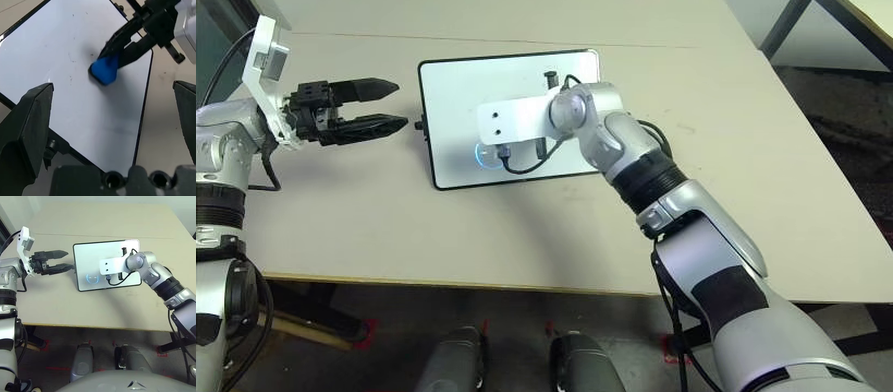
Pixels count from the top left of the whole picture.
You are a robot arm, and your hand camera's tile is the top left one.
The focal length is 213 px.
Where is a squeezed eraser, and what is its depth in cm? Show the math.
Position in the image: (104, 69)
Opposite edges: (102, 57), (109, 84)
Size in the image = √((109 - 102)² + (84 - 57)²) = 28 px
Actual size ≈ 1.4 cm
Distance = focal length × actual size / size in the image = 213 × 1.4 / 28 = 10.7 cm
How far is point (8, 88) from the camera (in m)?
0.07
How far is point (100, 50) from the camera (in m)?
0.12
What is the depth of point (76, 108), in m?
0.09
